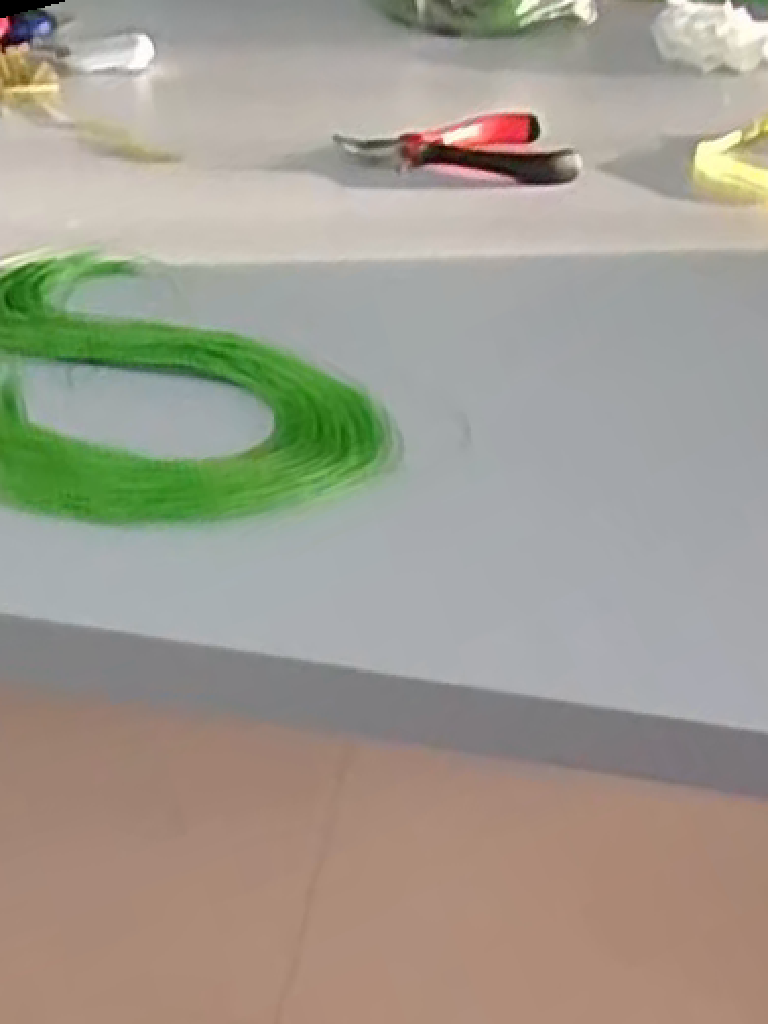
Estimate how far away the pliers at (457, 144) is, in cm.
70.2
